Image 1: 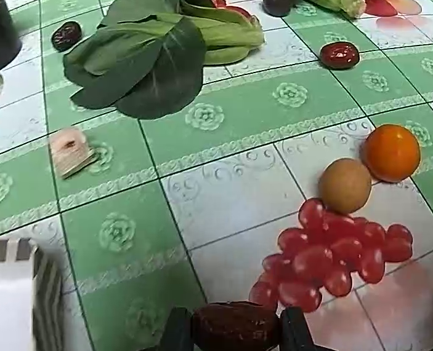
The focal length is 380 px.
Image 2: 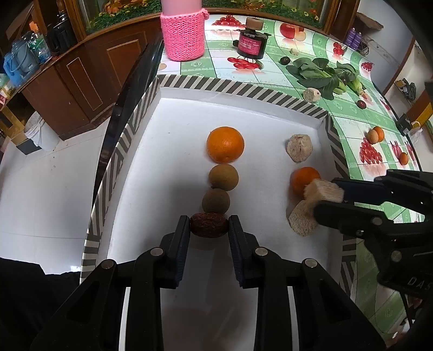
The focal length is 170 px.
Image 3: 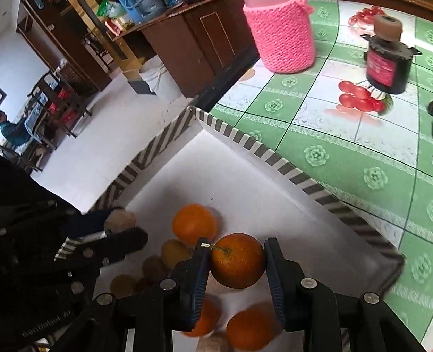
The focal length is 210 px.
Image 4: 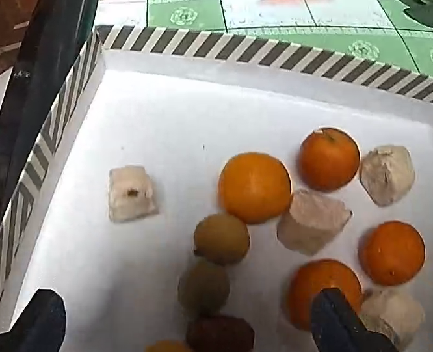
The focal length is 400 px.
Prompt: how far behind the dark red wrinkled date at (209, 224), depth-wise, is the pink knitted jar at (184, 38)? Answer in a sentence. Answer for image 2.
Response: The gap is 0.096 m.

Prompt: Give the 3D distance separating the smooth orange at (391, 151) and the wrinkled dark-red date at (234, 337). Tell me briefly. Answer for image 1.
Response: Best guess: 0.134 m.

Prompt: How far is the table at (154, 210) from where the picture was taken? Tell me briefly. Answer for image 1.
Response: 0.196 m, roughly.

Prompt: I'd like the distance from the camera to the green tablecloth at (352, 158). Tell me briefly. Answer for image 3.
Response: 0.162 m from the camera.

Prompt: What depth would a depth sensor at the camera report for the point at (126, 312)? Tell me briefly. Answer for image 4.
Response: Approximately 0.171 m.

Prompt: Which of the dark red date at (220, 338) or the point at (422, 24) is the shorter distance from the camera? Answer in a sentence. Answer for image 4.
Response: The dark red date at (220, 338) sits closer.

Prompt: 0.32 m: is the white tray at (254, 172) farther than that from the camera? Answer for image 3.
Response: No

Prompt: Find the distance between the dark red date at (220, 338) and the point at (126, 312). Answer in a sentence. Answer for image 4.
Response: I get 0.045 m.

